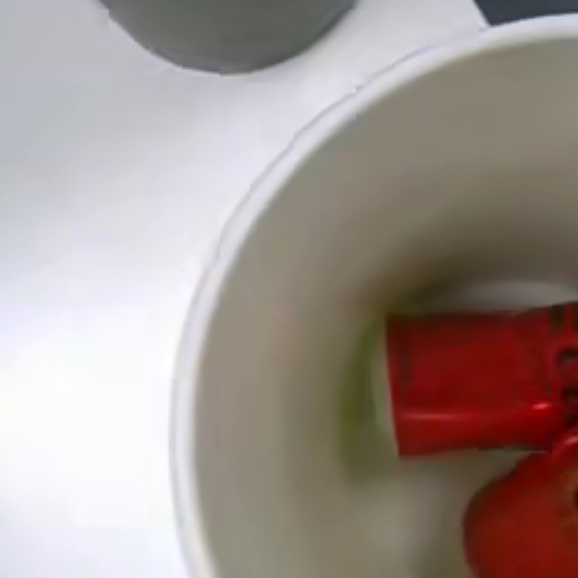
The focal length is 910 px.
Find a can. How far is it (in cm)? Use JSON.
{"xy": [486, 380], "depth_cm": 37.4}
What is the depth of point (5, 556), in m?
0.475
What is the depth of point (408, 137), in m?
0.281
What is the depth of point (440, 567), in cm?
40.4
